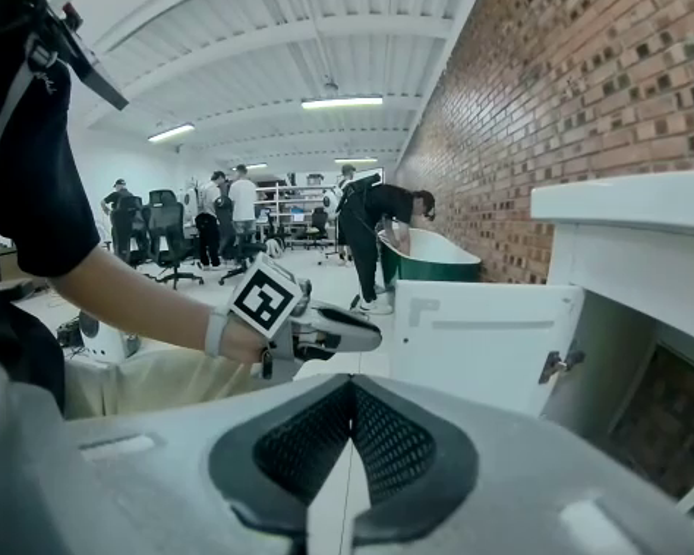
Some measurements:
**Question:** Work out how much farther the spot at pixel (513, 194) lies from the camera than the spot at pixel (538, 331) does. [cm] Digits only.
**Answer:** 71.7

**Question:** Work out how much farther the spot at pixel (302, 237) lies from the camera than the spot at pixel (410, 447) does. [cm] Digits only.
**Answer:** 532.6

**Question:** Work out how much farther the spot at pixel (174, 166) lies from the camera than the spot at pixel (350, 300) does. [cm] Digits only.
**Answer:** 151.2

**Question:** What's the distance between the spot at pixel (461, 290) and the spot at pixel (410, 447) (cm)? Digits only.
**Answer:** 24.0

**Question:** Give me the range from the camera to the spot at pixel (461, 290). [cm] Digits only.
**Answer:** 26.9

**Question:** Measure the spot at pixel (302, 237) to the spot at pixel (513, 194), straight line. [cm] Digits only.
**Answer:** 488.2

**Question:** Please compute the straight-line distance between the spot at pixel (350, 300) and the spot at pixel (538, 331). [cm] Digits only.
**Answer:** 210.7

